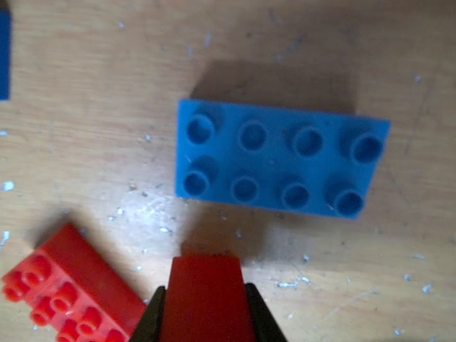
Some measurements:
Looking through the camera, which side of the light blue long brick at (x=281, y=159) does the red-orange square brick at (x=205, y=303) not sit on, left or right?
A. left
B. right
B

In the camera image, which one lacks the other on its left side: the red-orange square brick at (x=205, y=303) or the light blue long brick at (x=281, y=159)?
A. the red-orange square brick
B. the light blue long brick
A

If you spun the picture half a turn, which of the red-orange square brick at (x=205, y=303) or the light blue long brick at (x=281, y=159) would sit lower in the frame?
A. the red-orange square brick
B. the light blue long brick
B

